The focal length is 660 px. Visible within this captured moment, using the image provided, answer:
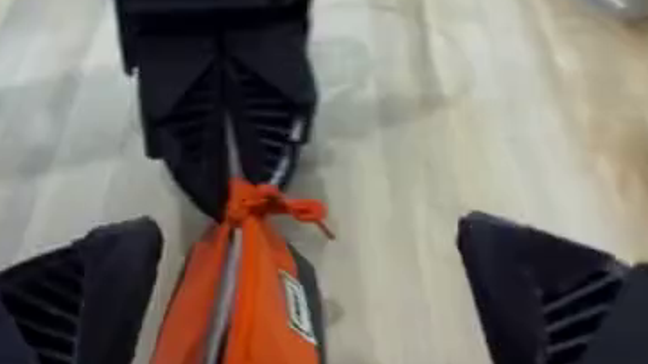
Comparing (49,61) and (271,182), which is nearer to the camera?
(271,182)

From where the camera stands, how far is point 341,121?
1.529ft

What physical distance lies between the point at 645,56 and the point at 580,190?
157mm

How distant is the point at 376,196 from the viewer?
1.371 feet

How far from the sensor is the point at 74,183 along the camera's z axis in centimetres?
43.4

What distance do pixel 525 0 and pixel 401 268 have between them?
0.298 meters

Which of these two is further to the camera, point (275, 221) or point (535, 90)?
point (535, 90)

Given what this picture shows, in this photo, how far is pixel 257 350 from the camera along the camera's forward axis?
0.246m

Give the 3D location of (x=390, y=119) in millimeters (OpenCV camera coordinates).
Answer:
(47, -44, 466)

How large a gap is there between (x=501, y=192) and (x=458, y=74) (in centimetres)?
12.0

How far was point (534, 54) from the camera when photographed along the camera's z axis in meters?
0.509

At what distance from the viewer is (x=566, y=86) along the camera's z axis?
0.483 m

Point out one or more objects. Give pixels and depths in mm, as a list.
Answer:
- bag (237,338): 244 mm

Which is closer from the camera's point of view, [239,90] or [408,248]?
[239,90]

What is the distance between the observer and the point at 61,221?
413mm

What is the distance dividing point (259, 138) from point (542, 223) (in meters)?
0.187

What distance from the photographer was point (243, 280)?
26.3 cm

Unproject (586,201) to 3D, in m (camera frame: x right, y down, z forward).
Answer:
(0.161, 0.012, 0.408)
